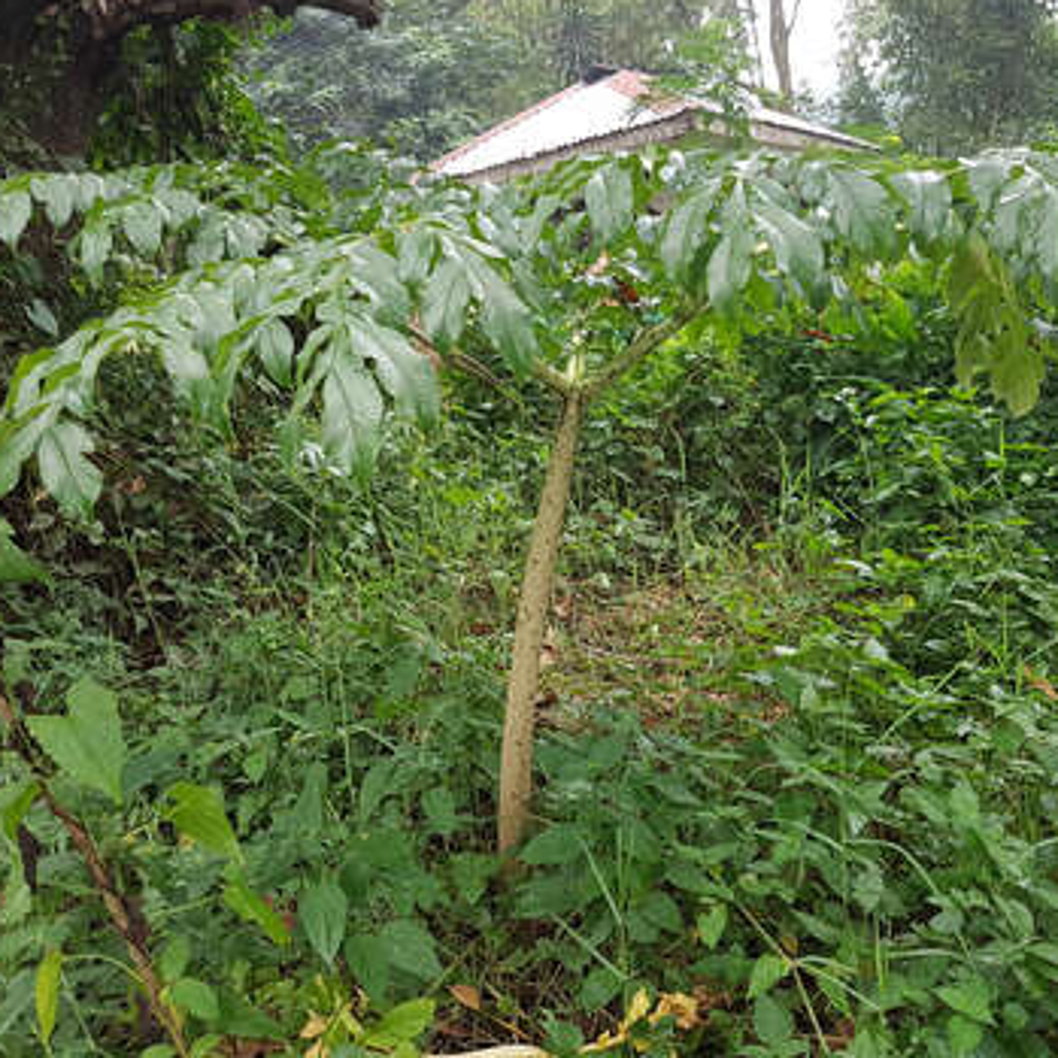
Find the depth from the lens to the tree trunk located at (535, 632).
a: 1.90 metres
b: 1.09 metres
a
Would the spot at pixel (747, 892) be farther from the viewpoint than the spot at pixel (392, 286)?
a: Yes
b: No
a
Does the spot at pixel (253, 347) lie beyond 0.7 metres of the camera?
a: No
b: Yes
b
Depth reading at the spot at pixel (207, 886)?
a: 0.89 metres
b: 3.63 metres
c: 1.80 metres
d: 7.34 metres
c
